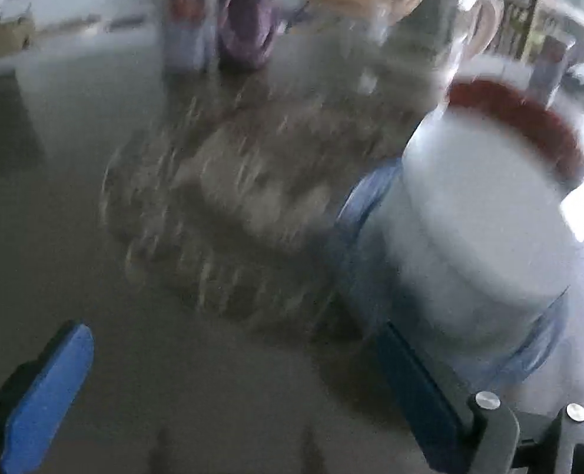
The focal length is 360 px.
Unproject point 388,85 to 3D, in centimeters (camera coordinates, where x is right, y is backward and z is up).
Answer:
(13.4, -44.1, 19.7)

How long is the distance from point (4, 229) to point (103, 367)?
155 millimetres

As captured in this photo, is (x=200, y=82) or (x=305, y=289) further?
(x=200, y=82)

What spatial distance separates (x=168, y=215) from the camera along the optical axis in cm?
25.1

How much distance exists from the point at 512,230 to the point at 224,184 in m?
0.21

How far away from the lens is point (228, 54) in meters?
0.40

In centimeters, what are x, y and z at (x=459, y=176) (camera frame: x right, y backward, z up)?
(8.2, -16.1, 2.8)

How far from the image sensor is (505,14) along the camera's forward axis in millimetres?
1590

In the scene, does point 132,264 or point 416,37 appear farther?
point 416,37

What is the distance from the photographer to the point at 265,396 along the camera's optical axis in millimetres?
176

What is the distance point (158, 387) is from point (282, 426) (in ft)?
0.22

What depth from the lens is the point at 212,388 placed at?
17.5 centimetres

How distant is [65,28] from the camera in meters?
1.94

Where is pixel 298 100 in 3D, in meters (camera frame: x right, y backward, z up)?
(0.011, -0.383, 0.151)

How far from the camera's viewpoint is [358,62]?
486 mm

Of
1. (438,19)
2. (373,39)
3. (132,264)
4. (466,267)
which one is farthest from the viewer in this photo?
(373,39)

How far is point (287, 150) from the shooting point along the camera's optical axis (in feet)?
1.03

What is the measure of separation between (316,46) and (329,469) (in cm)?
54.7

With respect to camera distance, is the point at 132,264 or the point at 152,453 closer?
the point at 152,453

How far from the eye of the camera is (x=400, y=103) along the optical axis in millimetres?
408

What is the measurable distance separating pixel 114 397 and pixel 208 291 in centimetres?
8.5

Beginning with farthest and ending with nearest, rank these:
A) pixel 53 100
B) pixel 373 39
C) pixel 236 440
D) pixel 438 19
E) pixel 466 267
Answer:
pixel 373 39
pixel 438 19
pixel 53 100
pixel 236 440
pixel 466 267

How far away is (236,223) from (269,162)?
0.08 m
